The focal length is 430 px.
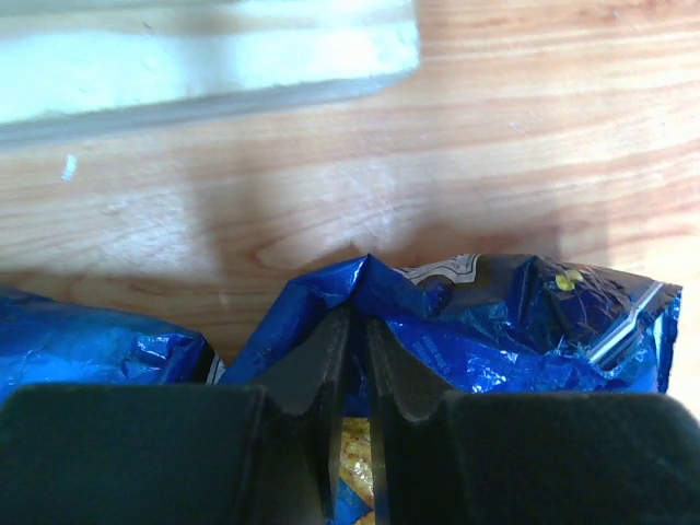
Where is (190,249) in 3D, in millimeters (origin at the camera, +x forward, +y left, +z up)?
(134, 52, 5)

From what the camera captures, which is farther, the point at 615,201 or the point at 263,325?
the point at 615,201

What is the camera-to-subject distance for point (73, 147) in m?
0.119

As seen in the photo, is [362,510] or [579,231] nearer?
[362,510]

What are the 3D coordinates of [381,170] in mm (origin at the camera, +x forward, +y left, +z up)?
(143, -8, 32)

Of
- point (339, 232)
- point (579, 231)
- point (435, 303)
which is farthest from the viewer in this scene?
point (579, 231)

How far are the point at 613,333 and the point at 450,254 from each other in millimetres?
61

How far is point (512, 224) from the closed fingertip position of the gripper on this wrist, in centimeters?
6.9

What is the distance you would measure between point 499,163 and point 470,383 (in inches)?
3.17

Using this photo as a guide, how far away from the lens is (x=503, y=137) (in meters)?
0.151

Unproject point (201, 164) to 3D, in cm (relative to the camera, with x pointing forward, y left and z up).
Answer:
(12.9, 4.7, 3.1)

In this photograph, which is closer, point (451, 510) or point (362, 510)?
point (451, 510)

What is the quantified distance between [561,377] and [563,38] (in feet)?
0.381

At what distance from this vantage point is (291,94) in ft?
0.313

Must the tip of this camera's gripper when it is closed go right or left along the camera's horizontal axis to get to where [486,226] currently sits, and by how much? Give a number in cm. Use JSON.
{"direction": "right", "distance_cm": 4.9}

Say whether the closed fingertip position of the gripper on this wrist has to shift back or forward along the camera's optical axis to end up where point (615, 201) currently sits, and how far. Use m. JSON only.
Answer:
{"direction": "forward", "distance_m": 0.020}

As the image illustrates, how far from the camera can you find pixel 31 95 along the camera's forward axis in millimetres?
72

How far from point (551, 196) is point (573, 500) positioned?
0.151 m

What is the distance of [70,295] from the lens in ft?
0.420

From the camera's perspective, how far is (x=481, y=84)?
0.145m

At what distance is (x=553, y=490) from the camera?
1.18 inches

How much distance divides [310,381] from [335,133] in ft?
0.272

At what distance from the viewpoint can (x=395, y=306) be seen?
0.419 feet

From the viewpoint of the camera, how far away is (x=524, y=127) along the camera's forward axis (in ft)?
0.499

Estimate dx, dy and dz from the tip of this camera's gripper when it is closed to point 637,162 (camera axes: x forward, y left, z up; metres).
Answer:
(0.019, -0.112, 0.060)

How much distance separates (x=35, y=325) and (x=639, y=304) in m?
0.164

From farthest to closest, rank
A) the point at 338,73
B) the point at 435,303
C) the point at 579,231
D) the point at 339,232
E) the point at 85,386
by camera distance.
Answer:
1. the point at 579,231
2. the point at 339,232
3. the point at 435,303
4. the point at 338,73
5. the point at 85,386
